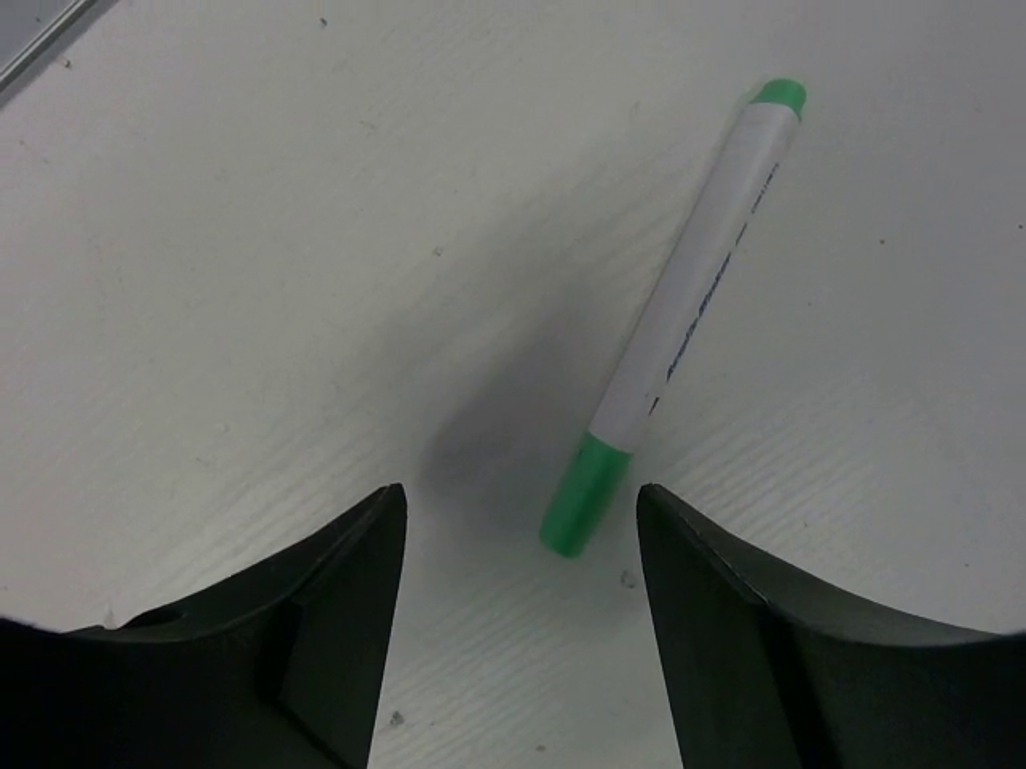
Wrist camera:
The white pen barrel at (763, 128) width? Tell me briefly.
Around 13 millimeters, I'd say.

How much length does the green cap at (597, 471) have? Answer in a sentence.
My estimate is 31 millimeters.

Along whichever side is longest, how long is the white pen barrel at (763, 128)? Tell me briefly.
92 millimeters.

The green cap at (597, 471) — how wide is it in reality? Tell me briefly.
The green cap at (597, 471): about 13 millimeters.

